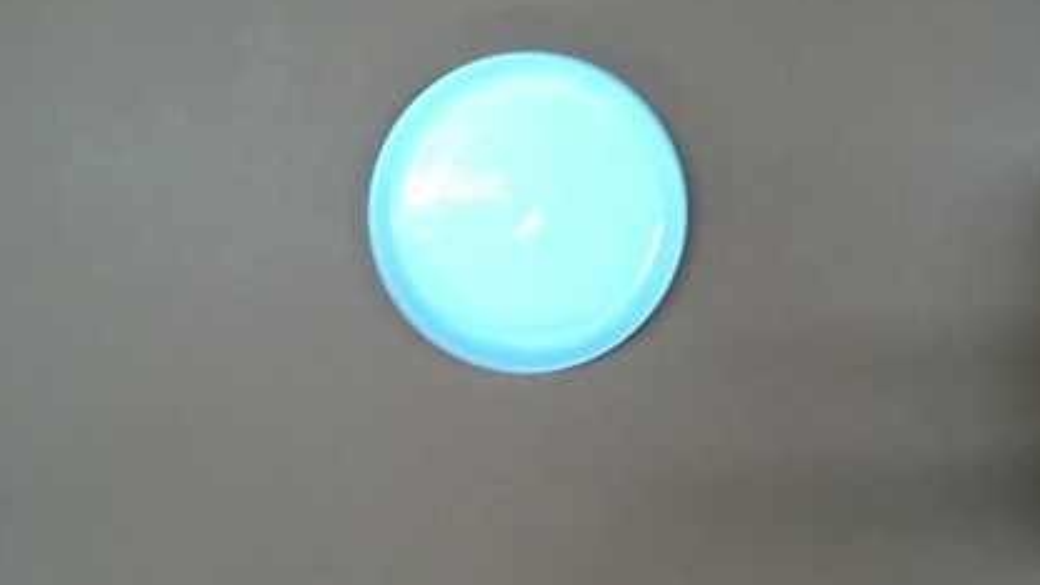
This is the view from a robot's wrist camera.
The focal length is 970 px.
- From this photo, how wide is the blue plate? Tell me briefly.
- Something like 18.7 centimetres.
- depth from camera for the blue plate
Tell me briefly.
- The blue plate sits about 57.6 centimetres away.
